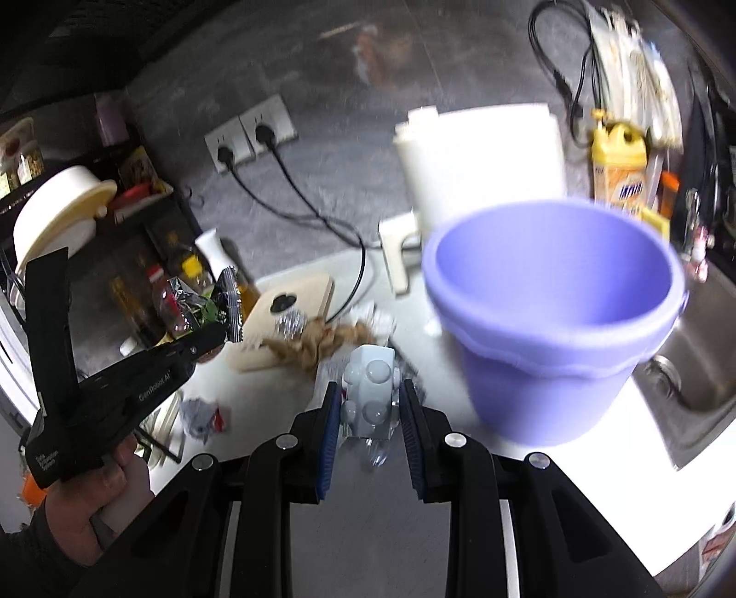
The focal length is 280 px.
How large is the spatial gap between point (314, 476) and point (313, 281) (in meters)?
0.51

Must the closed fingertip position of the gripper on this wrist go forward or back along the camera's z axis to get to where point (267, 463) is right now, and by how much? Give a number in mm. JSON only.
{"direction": "back", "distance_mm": 66}

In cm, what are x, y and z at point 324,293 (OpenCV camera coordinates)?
(-7.9, -3.9, 50.2)

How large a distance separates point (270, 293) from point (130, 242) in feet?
1.25

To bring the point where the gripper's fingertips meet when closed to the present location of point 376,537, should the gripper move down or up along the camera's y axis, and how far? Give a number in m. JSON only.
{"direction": "down", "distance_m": 0.155}

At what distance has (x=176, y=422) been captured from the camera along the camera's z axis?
38.7 cm

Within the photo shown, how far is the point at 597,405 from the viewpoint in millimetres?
138

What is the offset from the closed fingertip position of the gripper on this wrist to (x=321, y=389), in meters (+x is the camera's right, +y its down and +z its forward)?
(-0.057, 0.053, 0.200)

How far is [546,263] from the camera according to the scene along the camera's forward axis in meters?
0.24

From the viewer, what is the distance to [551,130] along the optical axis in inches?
7.92

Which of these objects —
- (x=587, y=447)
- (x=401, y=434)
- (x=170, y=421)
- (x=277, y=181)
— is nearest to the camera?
(x=587, y=447)

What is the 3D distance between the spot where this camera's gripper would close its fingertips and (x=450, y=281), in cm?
11.6

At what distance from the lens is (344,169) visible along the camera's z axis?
0.45 meters

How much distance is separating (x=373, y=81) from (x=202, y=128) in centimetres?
33.2

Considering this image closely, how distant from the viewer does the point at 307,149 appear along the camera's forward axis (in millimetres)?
429

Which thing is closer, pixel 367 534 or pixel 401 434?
pixel 367 534

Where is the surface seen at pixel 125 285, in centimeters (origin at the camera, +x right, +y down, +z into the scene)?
(-44.4, -5.5, 37.5)

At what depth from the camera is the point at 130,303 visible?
0.38m

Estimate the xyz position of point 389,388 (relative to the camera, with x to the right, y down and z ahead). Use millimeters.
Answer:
(10, 32, 123)

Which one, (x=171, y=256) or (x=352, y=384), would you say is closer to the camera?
(x=352, y=384)

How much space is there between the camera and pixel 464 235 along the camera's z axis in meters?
0.23

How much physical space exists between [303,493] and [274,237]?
0.55 m

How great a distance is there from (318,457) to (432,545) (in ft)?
0.62

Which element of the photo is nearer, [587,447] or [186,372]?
[186,372]

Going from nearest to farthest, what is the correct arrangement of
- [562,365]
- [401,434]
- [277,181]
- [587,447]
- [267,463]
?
[267,463] → [562,365] → [587,447] → [401,434] → [277,181]

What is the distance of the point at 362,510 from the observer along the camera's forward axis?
21.4 centimetres

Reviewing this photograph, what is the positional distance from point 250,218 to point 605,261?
57.9 cm
